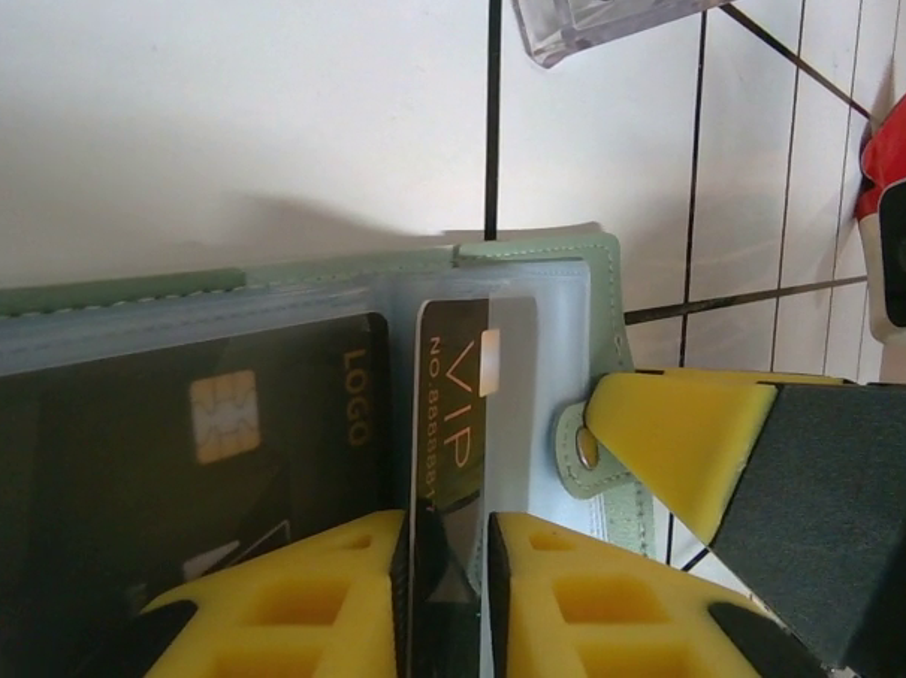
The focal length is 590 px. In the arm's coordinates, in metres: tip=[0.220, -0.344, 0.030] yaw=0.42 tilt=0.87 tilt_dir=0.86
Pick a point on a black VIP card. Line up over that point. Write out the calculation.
Black VIP card: pixel (455, 395)
Where the gripper would land: (453, 538)
Offset right in the picture: about -0.004 m
Offset up in the picture: about 0.025 m
Picture right, in the arm's axes = (cos(yaw), sin(yaw)) = (cos(0.42), sin(0.42)) = (0.913, 0.408)
Picture up, in the arm's axes = (-sin(yaw), cos(yaw)) = (-0.408, 0.913)
Move = offset right * picture right + offset up * picture up = -0.004 * (0.913, 0.408) + 0.025 * (-0.408, 0.913) = (-0.014, 0.021) m
Target = tip + move = (0.220, -0.344) + (-0.014, 0.021) = (0.206, -0.323) m
Length of the move = sqrt((-0.014)^2 + 0.021^2) = 0.025 m
Lined up already (within 0.02 m)? 0.025 >= 0.02, so no
